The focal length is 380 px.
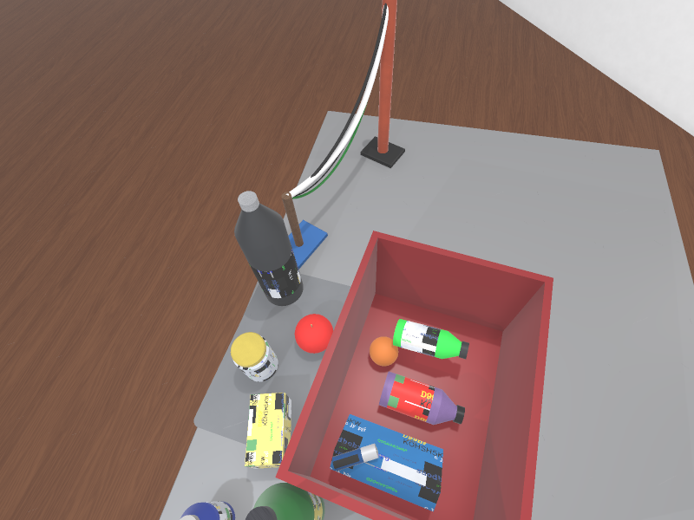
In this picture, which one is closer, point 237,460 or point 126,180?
point 237,460

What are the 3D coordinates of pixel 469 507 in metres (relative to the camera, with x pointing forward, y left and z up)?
(0.624, -0.204, -0.411)

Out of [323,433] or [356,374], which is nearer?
[323,433]

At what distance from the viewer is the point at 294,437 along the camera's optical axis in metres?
0.493

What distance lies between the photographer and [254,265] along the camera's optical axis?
0.695 meters

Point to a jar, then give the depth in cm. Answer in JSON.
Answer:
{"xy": [254, 356], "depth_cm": 66.4}

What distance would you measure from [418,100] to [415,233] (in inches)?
77.67

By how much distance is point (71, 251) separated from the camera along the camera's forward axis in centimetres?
203.3

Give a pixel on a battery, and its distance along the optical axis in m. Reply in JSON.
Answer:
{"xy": [355, 457], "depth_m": 0.579}

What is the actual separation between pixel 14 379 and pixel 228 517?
168.6cm

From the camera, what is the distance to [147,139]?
8.165 feet

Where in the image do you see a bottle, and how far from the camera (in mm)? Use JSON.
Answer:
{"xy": [268, 250], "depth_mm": 650}

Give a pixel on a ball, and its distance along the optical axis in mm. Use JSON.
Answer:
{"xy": [383, 351], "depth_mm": 713}

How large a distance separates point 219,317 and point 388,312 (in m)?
1.212

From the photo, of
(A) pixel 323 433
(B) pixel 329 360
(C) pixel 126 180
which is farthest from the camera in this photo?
(C) pixel 126 180

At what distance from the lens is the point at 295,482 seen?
0.467 meters

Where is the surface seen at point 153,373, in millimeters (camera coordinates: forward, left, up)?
(1663, 856, -504)

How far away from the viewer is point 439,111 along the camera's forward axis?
8.211ft

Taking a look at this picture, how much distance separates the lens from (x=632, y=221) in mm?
912

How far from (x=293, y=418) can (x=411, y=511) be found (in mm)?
255

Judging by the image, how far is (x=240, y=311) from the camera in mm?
1802
